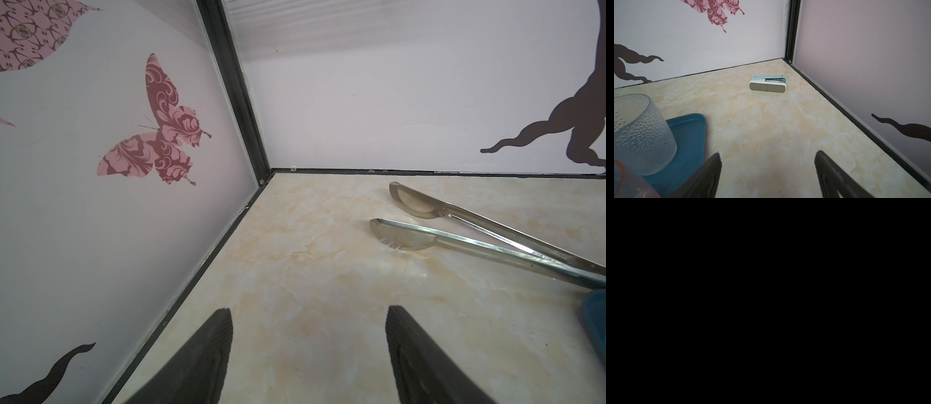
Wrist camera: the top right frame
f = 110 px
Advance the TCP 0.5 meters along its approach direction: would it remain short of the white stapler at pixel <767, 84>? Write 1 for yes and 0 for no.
0
